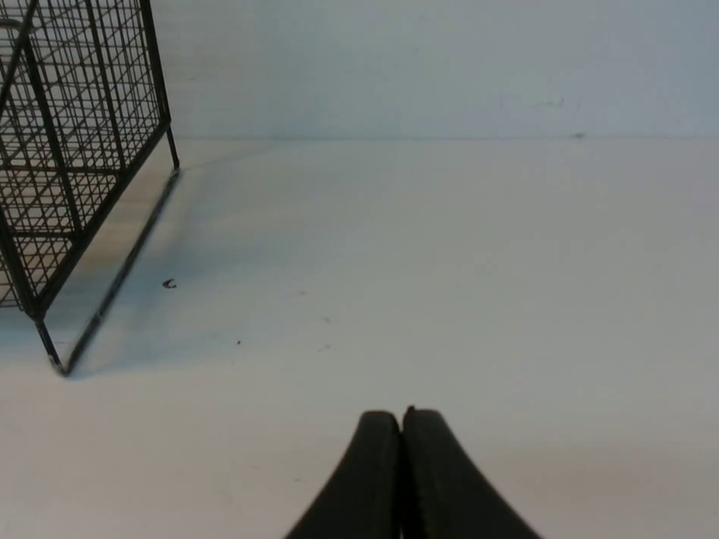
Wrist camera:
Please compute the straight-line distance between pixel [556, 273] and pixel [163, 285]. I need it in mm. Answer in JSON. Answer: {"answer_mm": 241}
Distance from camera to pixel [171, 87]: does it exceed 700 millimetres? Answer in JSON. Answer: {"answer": false}
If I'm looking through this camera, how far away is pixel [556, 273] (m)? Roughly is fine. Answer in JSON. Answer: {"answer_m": 0.42}
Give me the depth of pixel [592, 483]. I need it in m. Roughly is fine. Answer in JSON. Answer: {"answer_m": 0.30}
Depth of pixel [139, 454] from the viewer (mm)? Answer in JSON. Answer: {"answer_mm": 316}
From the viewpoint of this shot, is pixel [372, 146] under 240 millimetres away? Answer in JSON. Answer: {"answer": false}
